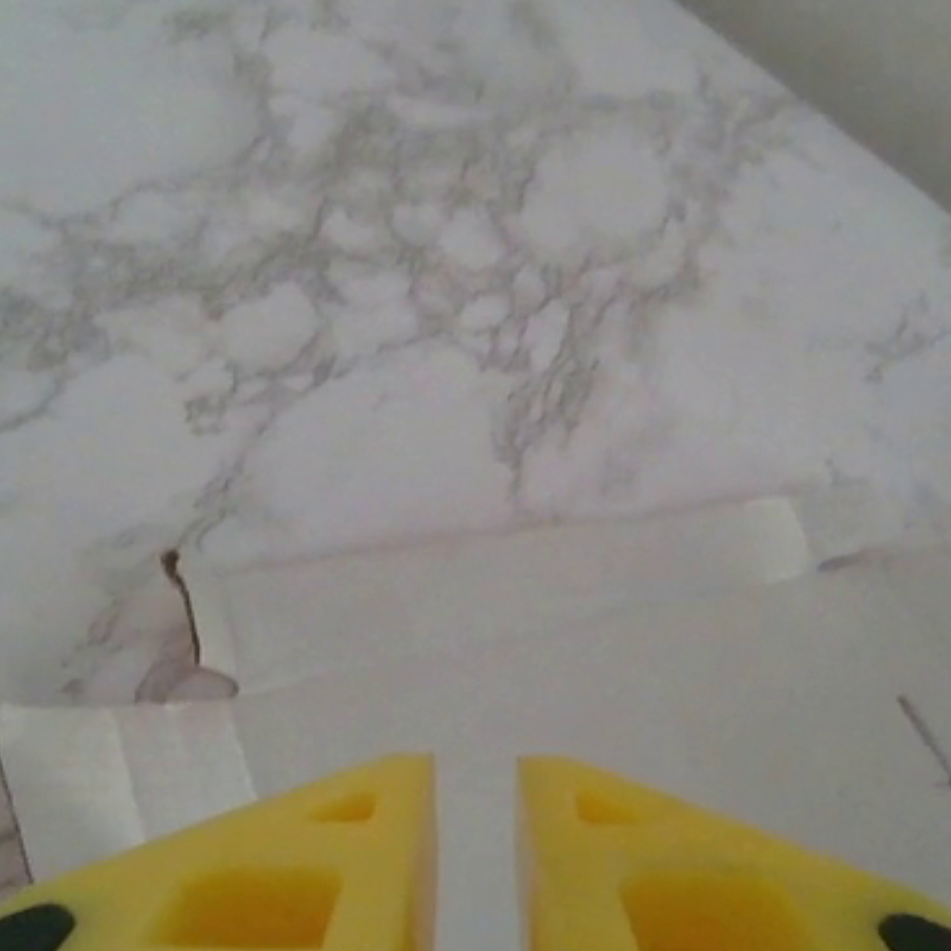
Question: Check: the paper box at pixel (x=680, y=654) lies to the left of the end effector?
A. Yes
B. No
Answer: B. No

Question: How far ahead, along the approach direction, is the paper box at pixel (x=680, y=654) from the gripper fingers?
A. 45.1 centimetres
B. 26.5 centimetres
C. 15.6 centimetres
Answer: C. 15.6 centimetres

